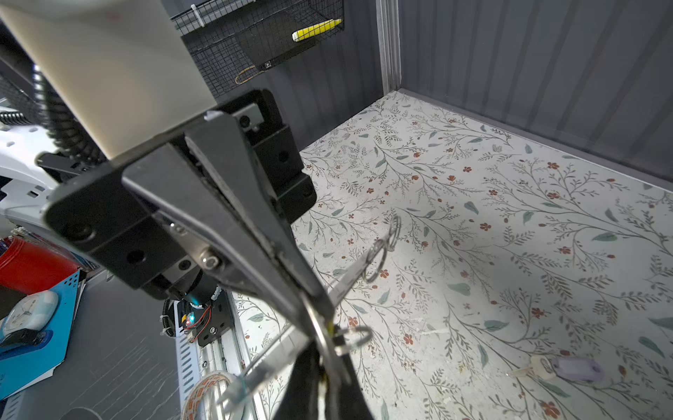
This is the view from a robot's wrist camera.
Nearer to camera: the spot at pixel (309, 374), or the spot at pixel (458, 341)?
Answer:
the spot at pixel (309, 374)
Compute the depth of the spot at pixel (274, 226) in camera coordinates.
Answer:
approx. 66 mm
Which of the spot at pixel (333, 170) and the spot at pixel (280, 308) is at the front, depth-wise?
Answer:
the spot at pixel (280, 308)
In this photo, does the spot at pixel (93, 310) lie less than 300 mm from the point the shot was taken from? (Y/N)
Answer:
N
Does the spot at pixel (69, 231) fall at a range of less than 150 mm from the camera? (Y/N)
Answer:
Y
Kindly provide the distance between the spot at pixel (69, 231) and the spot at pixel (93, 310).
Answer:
approx. 731 mm
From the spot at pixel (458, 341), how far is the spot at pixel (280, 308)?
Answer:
approx. 376 mm
